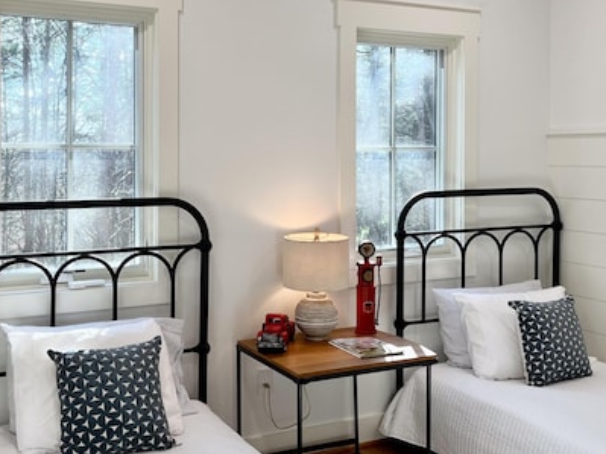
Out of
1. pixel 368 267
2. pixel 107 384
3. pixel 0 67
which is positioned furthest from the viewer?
pixel 368 267

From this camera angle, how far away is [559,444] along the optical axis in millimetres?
2908

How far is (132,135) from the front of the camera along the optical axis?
10.8 ft

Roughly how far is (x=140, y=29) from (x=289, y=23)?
2.14ft

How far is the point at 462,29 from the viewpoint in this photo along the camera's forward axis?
13.0ft

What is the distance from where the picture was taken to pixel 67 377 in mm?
2568

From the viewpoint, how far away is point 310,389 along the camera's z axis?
3.65 m

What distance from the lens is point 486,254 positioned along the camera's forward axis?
4111 mm

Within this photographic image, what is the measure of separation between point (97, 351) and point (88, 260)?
2.09 ft

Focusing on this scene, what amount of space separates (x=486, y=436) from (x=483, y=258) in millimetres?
1119

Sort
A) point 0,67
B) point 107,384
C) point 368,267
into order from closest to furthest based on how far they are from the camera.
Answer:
point 107,384, point 0,67, point 368,267

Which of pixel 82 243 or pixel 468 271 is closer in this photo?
pixel 82 243

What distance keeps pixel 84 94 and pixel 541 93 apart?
2.39 m

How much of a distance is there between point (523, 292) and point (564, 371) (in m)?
0.52

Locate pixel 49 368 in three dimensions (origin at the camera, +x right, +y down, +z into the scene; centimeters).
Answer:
(-87, 48, 268)

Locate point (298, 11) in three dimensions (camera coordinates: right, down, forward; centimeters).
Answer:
(-2, -94, 353)

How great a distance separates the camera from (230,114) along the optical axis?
11.1 feet

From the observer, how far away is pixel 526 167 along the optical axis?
4219 millimetres

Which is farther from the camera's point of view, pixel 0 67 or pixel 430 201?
pixel 430 201

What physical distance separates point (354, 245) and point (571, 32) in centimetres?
162

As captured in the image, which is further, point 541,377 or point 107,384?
point 541,377

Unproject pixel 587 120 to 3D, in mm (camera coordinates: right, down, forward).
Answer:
(1434, -536, 4072)

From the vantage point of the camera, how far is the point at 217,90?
3.35 meters
